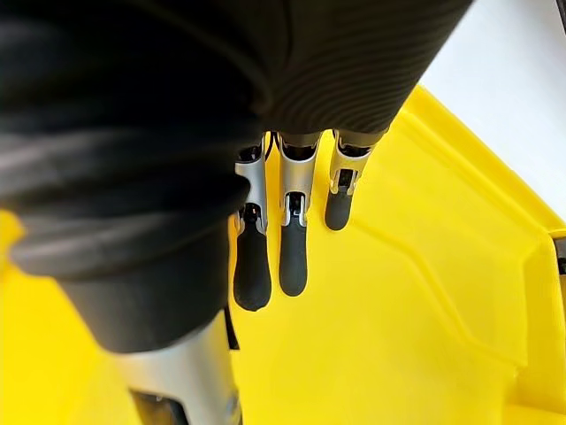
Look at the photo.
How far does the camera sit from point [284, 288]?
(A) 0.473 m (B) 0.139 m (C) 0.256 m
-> B
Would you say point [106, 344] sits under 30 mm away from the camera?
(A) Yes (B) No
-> B
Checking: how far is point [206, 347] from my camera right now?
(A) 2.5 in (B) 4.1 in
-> A
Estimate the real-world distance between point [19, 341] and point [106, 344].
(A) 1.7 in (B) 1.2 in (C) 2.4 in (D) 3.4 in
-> D
